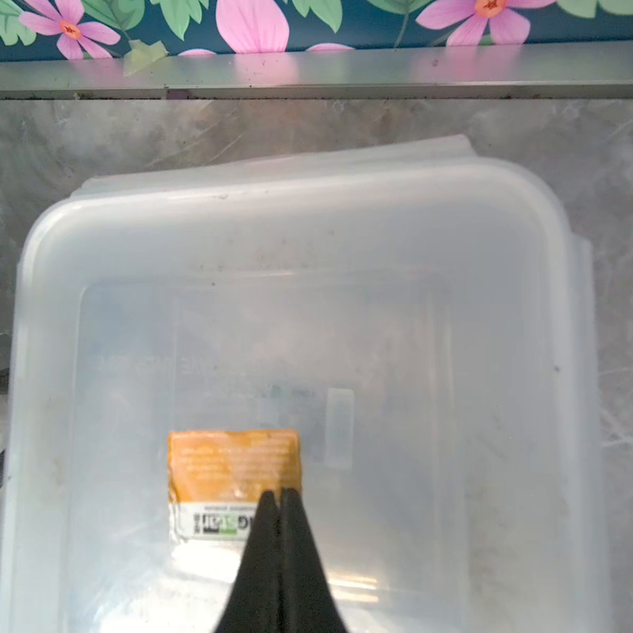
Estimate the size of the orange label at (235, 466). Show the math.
Physical size: about 3.5 cm
Opposite edges: (169, 468), (300, 466)
Size in pixels = sqrt((300 - 169)^2 + (468 - 466)^2) = 131 px
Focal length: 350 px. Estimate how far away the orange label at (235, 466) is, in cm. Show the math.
Distance = focal length * physical size / size in pixels = 350 * 3.5 / 131 = 9.4 cm
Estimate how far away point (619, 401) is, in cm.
14.7
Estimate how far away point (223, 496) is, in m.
0.092
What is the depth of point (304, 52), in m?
0.199
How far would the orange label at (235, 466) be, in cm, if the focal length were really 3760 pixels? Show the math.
Distance = focal length * physical size / size in pixels = 3760 * 3.5 / 131 = 100.5 cm
